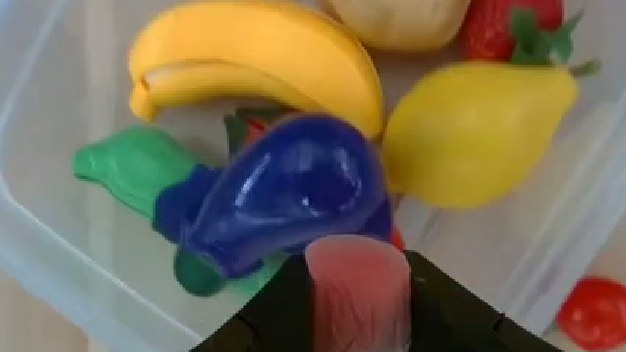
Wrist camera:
In the image, the tupperware is, relative to the lemon, on the left.
The horizontal direction the blue-purple eggplant must move in the image to reach the tupperware is left.
The way the tupperware must go, vertically in the frame, to land at the banana is up.
